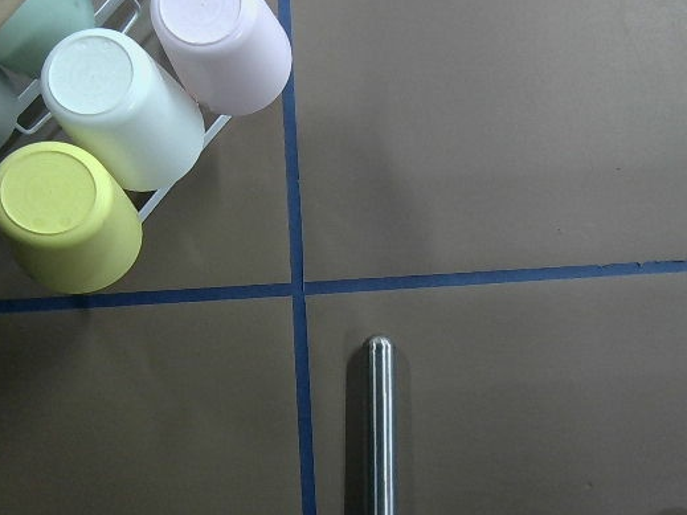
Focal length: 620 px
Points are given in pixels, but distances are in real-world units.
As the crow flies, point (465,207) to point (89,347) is 30.0 cm.
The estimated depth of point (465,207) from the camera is 47.7 cm.
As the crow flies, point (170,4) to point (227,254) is 19.0 cm.
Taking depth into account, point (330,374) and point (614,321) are 22.1 cm apart.
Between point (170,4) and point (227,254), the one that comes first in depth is point (170,4).
